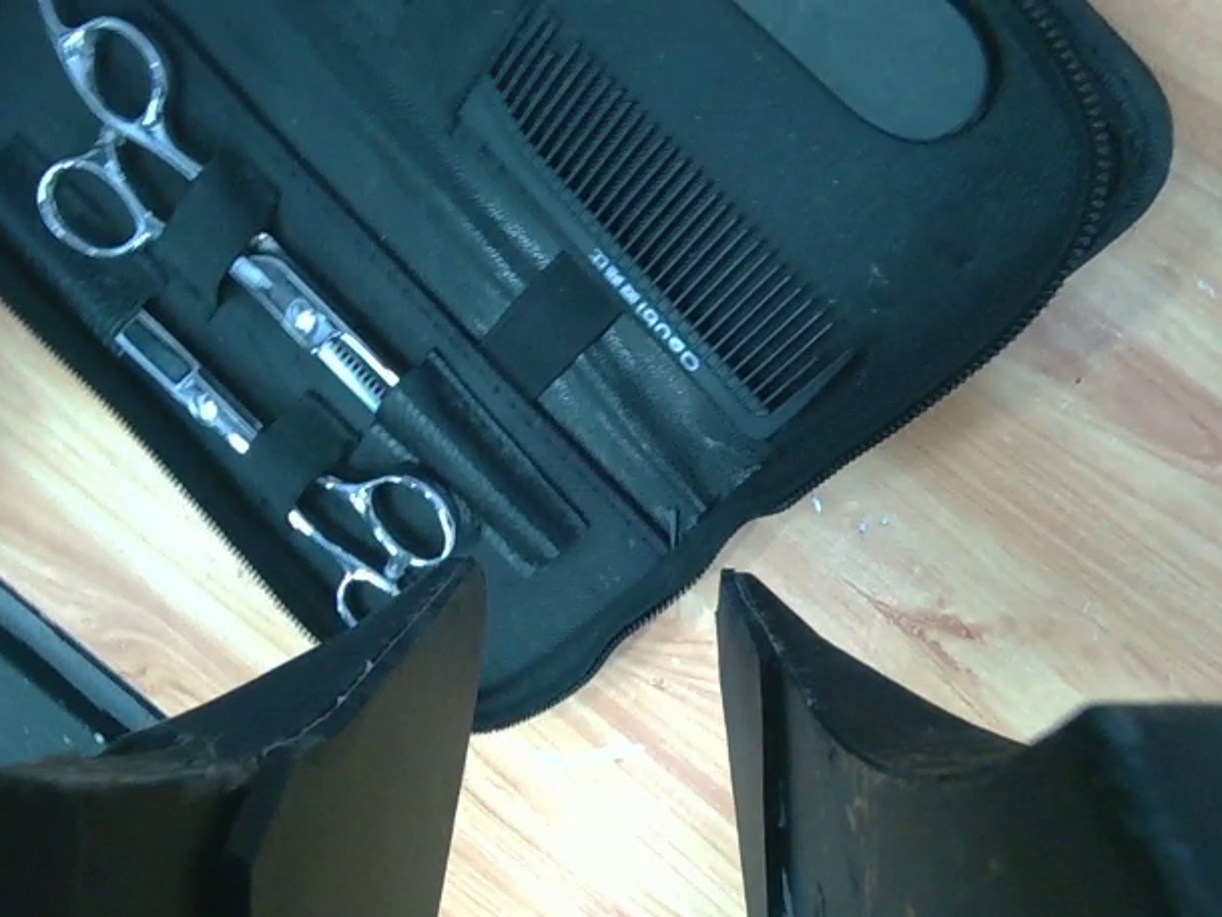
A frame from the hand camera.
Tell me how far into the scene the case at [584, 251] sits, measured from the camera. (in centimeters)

16.9 centimeters

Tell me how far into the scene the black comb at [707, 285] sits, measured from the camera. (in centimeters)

16.6 centimeters

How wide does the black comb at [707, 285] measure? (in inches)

1.1 inches

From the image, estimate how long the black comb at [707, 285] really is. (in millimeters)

87 millimeters

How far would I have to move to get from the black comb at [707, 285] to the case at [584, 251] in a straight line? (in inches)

1.0 inches

